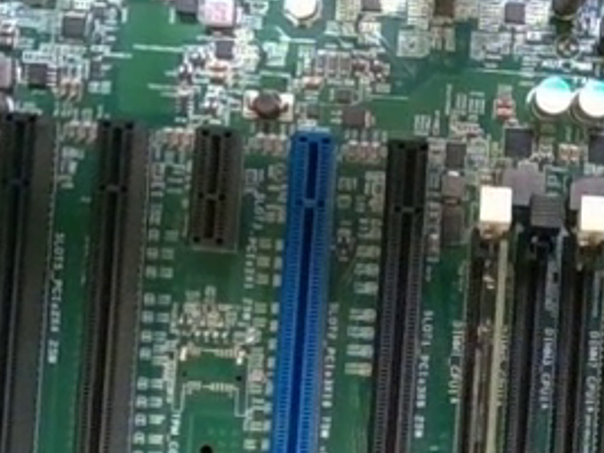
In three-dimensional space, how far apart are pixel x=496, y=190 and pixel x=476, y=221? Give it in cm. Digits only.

1.7

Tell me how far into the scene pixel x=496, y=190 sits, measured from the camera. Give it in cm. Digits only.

17.8

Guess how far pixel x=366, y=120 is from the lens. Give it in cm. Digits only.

19.9

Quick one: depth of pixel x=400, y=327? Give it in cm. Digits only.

19.0

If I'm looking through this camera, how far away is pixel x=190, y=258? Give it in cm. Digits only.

20.1

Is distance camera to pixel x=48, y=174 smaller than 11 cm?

No

